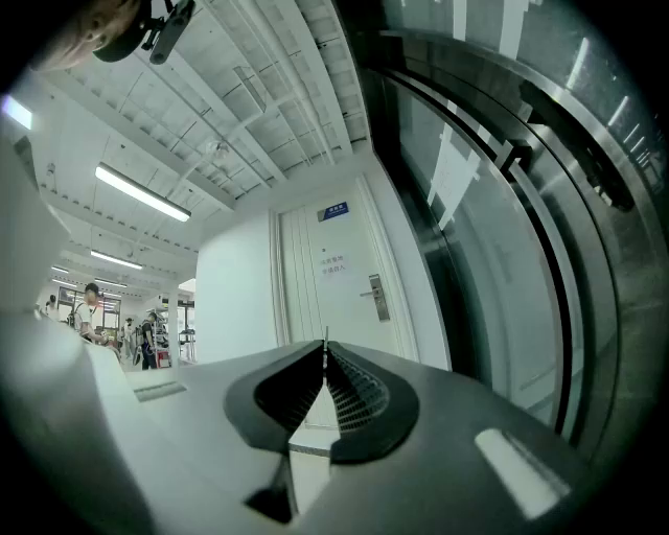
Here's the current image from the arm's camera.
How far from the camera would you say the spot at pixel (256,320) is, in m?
1.30
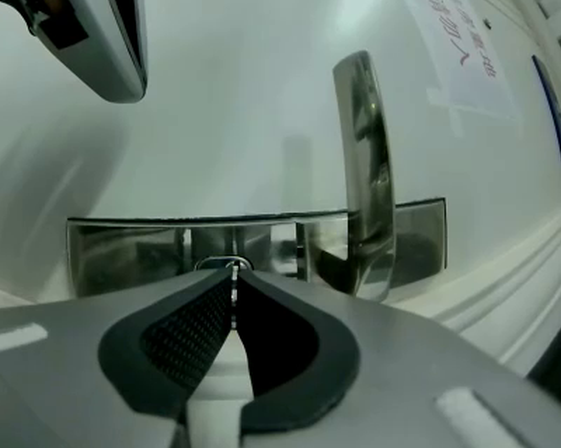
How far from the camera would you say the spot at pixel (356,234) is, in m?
0.10
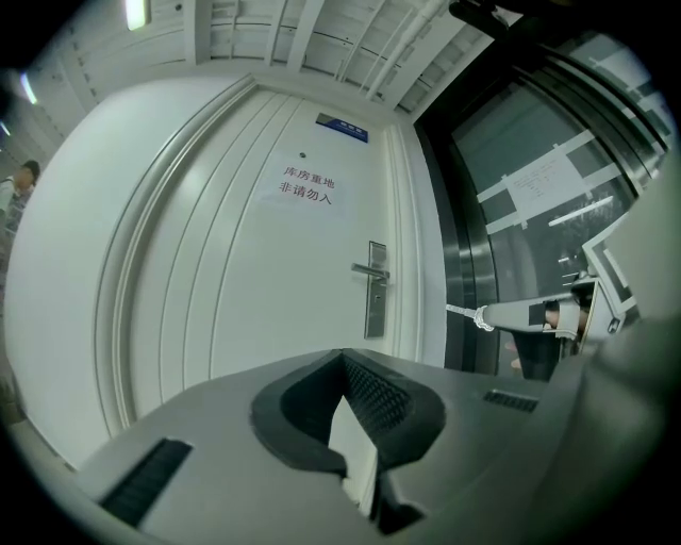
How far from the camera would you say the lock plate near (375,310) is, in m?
0.50
